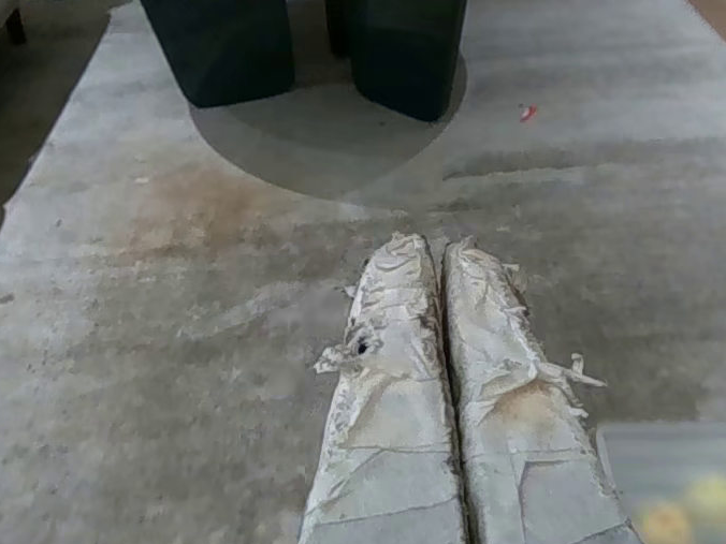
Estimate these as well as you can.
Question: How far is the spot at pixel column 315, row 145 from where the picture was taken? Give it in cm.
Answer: ~137.8 cm

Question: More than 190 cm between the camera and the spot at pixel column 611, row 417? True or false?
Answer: false

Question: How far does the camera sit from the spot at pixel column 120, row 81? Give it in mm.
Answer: ~1638 mm

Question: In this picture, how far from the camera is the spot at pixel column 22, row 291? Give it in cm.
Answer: ~112.1 cm

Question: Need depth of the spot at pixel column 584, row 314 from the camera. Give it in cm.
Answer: ~99.9 cm

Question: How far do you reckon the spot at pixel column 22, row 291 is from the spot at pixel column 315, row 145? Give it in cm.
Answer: ~59.0 cm

